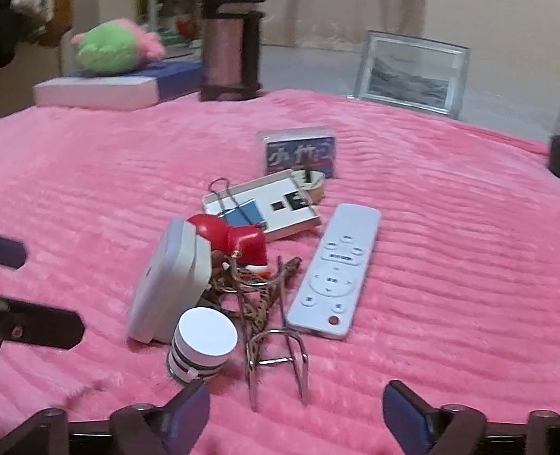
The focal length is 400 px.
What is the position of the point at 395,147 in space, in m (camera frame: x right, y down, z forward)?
(0.147, -0.106, 0.512)

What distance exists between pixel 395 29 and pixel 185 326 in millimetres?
2052

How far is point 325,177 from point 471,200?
0.515ft

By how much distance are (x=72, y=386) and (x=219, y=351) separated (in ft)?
0.29

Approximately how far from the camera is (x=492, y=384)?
0.638 ft

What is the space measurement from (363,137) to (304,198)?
21.8 centimetres

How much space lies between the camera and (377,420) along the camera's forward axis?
18.2 centimetres

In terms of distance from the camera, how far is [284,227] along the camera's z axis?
324 millimetres

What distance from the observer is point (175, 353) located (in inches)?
7.80

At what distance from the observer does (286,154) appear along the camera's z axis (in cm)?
41.5

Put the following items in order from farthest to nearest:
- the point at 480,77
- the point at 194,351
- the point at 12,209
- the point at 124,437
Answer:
the point at 480,77
the point at 12,209
the point at 194,351
the point at 124,437

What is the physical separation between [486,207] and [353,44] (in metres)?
1.88

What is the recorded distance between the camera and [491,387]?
0.19 m

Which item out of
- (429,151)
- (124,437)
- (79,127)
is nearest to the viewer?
(124,437)

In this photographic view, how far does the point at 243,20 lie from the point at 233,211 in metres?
0.54

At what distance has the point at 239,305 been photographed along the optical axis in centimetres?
24.7

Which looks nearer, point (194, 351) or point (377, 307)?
point (194, 351)

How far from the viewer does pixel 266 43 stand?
216.6 cm

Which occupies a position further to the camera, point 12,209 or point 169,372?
point 12,209

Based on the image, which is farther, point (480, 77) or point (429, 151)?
point (480, 77)

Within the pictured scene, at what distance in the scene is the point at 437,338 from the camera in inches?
9.07

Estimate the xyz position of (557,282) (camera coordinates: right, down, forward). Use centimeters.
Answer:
(21.8, 3.6, 26.9)

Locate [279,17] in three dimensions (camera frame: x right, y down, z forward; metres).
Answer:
(-0.012, -1.167, 2.070)
